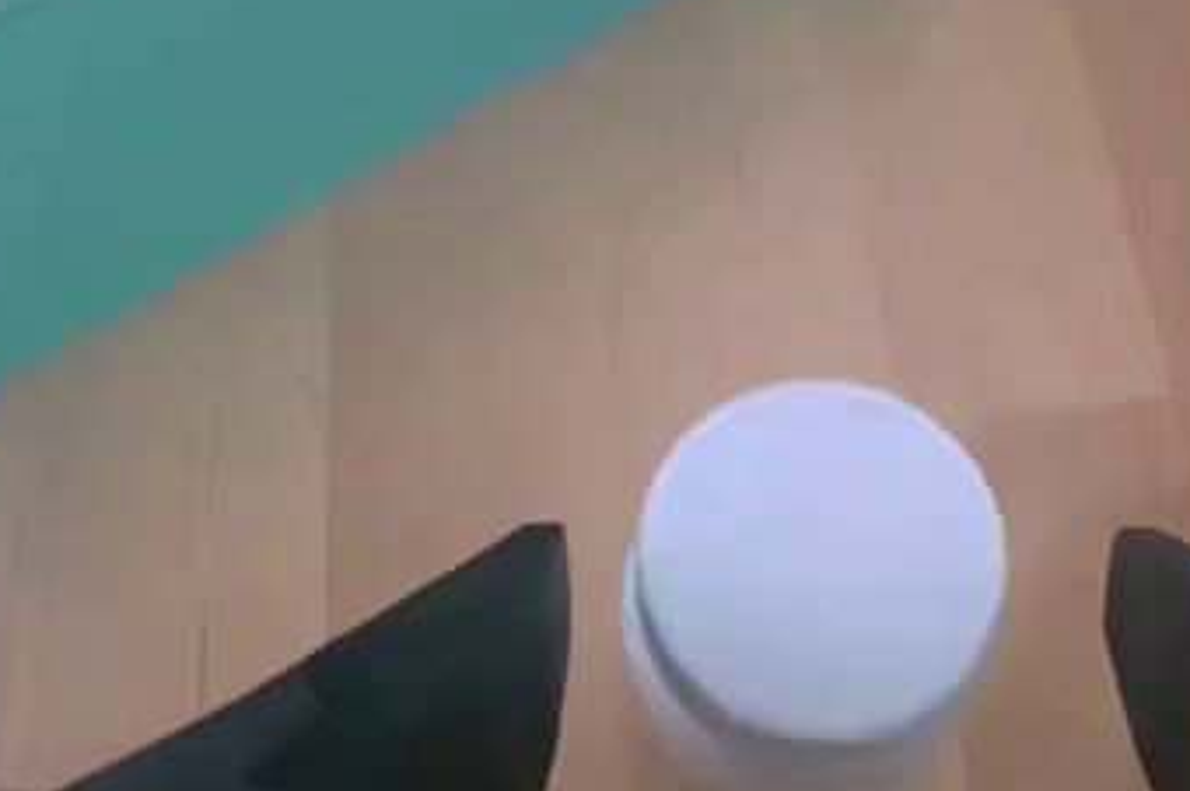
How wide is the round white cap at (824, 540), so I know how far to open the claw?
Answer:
About 3.4 centimeters, judging by the image.
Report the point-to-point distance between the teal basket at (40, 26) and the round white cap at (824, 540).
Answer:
They're about 11.0 centimeters apart.
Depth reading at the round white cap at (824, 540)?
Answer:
It's about 10.6 centimeters away.
